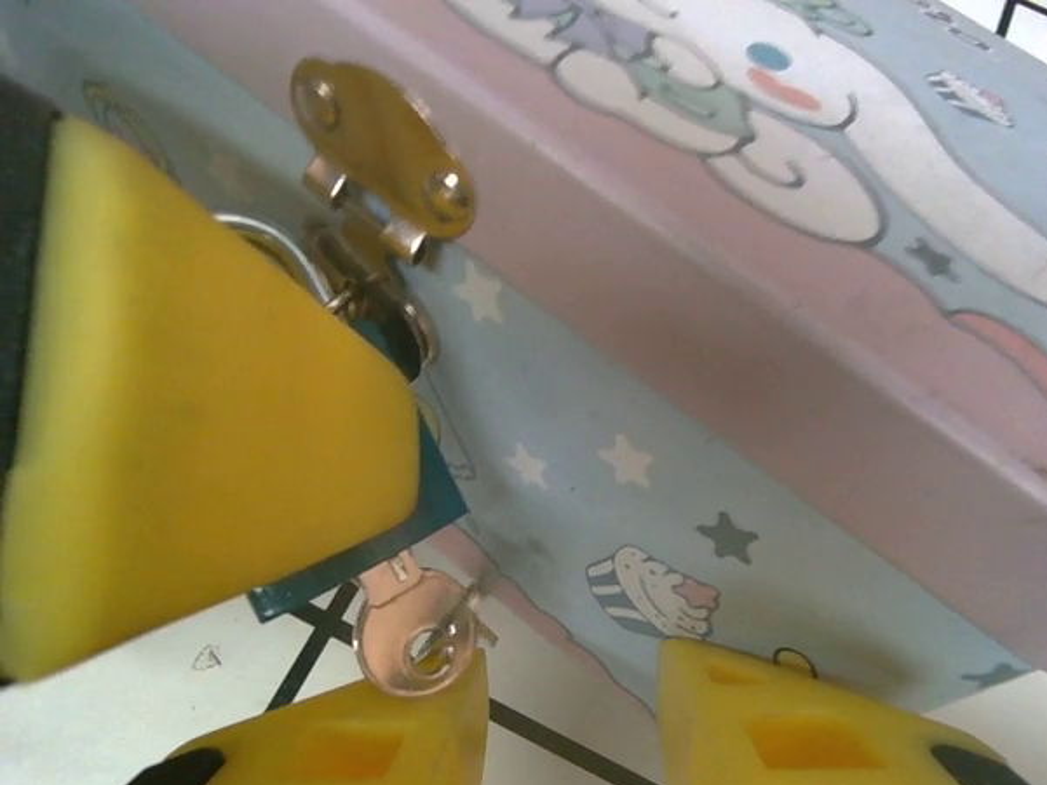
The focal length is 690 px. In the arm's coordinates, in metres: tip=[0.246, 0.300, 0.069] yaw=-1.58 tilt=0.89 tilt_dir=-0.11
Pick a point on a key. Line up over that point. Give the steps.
Key: at (418, 636)
Spot straight below the gripper: (540, 698)
Offset right in the picture: about -0.019 m
Offset up in the picture: about 0.004 m
Picture right, in the arm's axes = (cos(yaw), sin(yaw)) = (cos(-1.58), sin(-1.58)) = (-0.009, -1.000)
Picture up, in the arm's axes = (-sin(yaw), cos(yaw)) = (1.000, -0.009)
Move = offset right * picture right + offset up * picture up = -0.019 * (-0.009, -1.000) + 0.004 * (1.000, -0.009) = (0.004, 0.019) m
Target = tip + move = (0.246, 0.300) + (0.004, 0.019) = (0.250, 0.319) m
Distance to move = sqrt(0.004^2 + 0.019^2) = 0.019 m
Already lined up (within 0.02 m)? 0.019 < 0.02, so yes
